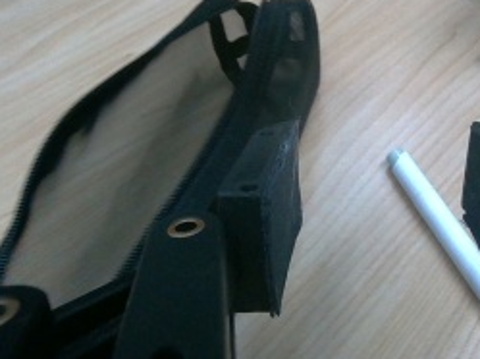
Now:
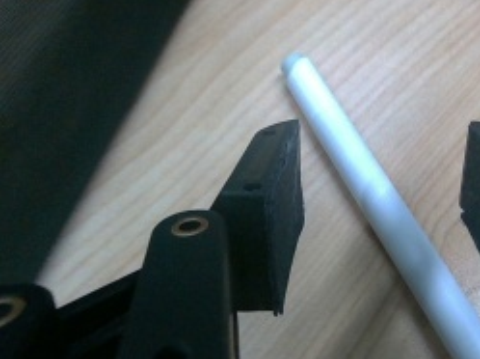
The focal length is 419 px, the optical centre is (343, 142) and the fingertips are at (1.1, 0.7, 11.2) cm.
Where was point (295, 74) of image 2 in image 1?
[400, 163]
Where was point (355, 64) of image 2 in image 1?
[437, 153]
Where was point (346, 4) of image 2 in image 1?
[425, 107]
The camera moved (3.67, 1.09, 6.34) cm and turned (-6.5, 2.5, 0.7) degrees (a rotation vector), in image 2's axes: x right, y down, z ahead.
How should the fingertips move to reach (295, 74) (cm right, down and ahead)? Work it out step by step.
In image 1: (400, 163)
Lens distortion: small
Corrected for the turn = (400, 163) rotated by (6.5, -2.5, -0.7) degrees = (381, 115)
Parallax in x = 381 - 295 = 86 px
Pixels from centre = 381 - 343 = 38 px
Depth = (focal length * move right - pixels from centre * move ahead) / parallax = (419 * 3.67 - 38 * 6.34) / 86 = (1537.73 - 240.92) / 86 = 1296.81 / 86 = 15.1 cm
Right of the camera = (x - centre x) * depth / focal length = (295 - 343) * 15.1 / 419 = -1.7 cm
Down from the camera = (y - centre y) * depth / focal length = (74 - 142) * 15.1 / 419 = -2.5 cm
Offset = (right, down, depth) - fingertips = (-1.7, -2.5, 15.1) - (1.1, 0.7, 11.2) = (-2.8, -3.2, 3.9) cm
If I closed now, would that point be between the fingertips? no
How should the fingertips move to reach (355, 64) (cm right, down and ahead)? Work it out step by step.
In image 1: (437, 153)
Lens distortion: small
Corrected for the turn = (437, 153) rotated by (6.5, -2.5, -0.7) degrees = (418, 104)
Parallax in x = 418 - 355 = 63 px
Pixels from centre = 418 - 343 = 75 px
Depth = (focal length * move right - pixels from centre * move ahead) / parallax = (419 * 3.67 - 75 * 6.34) / 63 = (1537.73 - 475.5) / 63 = 1062.23 / 63 = 16.9 cm
Right of the camera = (x - centre x) * depth / focal length = (355 - 343) * 16.9 / 419 = 0.5 cm
Down from the camera = (y - centre y) * depth / focal length = (64 - 142) * 16.9 / 419 = -3.1 cm
Offset = (right, down, depth) - fingertips = (0.5, -3.1, 16.9) - (1.1, 0.7, 11.2) = (-0.6, -3.8, 5.7) cm
If I closed now, would that point be between the fingertips? no
